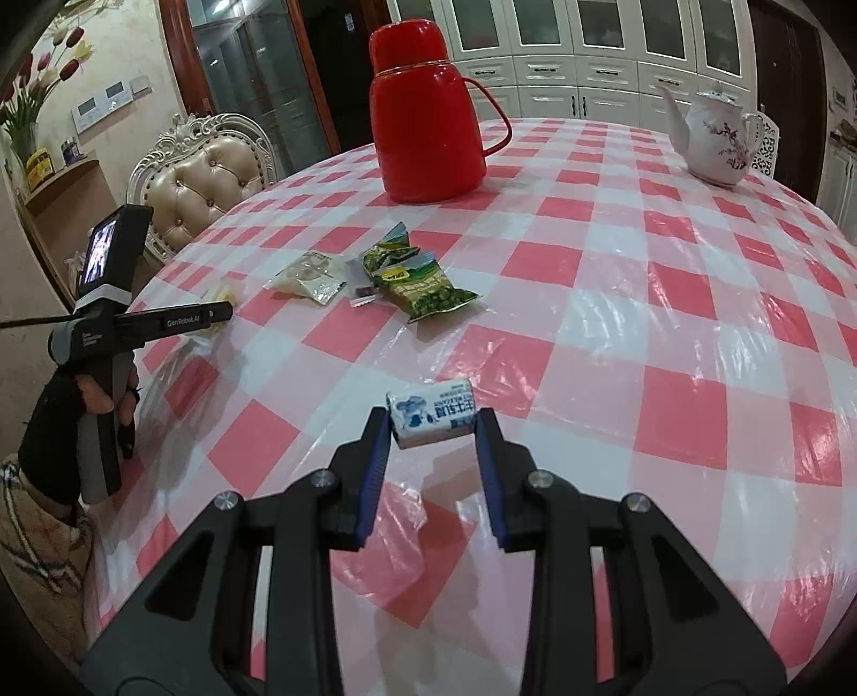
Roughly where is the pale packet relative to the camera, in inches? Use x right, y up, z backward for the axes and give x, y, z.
[-4.0, 2.0, -10.4]
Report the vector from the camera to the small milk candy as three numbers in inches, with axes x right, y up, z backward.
[0.0, -1.2, -4.6]
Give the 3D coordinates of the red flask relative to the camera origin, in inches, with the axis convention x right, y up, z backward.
[-0.2, 9.1, -11.7]
